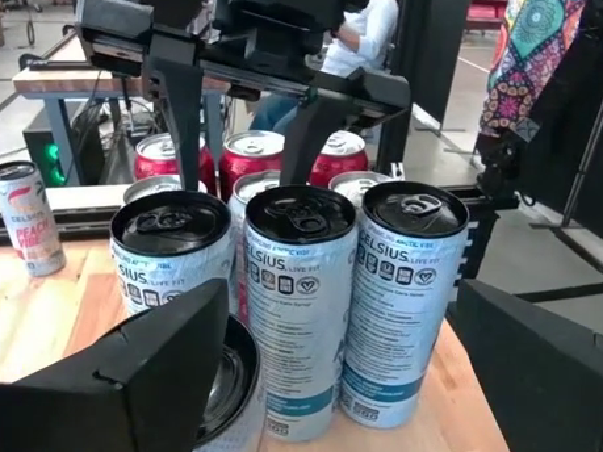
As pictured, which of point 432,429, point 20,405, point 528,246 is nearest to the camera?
point 20,405

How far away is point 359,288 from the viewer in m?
0.23

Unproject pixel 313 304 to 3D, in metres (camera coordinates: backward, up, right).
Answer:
(-0.206, -0.038, 0.006)

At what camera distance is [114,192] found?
0.83 m

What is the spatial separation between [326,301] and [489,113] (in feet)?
8.87

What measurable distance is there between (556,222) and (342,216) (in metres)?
2.59

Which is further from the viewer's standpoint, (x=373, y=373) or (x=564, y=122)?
(x=564, y=122)

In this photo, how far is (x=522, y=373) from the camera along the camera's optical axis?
0.08 m

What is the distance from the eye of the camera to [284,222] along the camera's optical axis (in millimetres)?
202

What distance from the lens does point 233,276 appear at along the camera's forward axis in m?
0.21

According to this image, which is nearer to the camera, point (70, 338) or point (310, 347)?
point (310, 347)

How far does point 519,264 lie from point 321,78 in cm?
212.0

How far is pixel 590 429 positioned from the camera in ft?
0.21

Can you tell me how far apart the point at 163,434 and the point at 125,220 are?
0.487 ft

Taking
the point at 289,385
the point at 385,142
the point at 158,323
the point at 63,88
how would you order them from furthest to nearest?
the point at 63,88, the point at 385,142, the point at 289,385, the point at 158,323

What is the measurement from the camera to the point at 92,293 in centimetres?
59.2

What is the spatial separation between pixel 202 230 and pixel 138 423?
13.8cm

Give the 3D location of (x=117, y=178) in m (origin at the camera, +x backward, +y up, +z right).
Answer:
(-2.371, 0.266, -1.021)

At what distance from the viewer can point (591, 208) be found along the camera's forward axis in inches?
85.84

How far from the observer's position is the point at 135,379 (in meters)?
0.06

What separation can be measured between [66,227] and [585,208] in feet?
7.98

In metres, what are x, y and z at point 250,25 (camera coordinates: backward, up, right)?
(-0.219, 0.103, -0.026)
